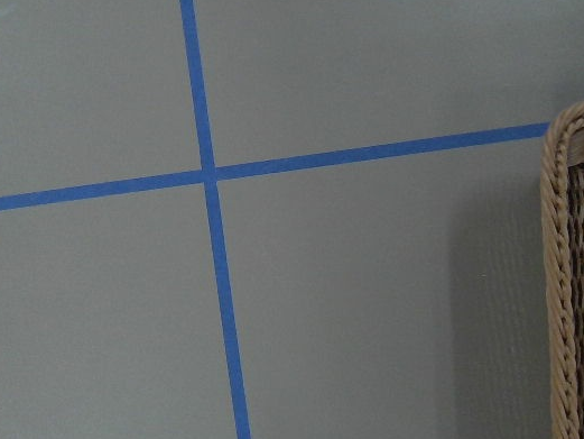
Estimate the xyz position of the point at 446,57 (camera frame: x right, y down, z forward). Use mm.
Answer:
(116, -121, 400)

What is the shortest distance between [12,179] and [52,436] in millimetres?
196

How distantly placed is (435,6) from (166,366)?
33.8 centimetres

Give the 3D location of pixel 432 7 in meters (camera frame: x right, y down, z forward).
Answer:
(0.105, -0.159, 0.401)

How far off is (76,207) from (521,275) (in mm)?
338

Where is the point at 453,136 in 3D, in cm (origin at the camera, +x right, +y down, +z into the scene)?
(12.1, -6.2, 39.8)

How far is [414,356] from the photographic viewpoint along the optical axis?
0.391m

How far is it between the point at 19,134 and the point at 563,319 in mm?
400

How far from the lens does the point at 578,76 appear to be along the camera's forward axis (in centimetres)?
40.3

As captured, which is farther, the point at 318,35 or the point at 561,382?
the point at 318,35

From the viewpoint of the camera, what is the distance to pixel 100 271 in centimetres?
38.5

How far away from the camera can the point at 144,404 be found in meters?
0.383

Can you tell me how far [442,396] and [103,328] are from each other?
0.852 ft

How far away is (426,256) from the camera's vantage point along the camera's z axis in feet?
1.293

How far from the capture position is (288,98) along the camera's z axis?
0.395 metres

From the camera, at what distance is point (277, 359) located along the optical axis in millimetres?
388

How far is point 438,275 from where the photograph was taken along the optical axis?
394 mm

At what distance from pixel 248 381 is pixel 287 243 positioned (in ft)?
0.354

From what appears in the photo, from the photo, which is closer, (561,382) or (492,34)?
(561,382)

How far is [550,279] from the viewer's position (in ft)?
1.081
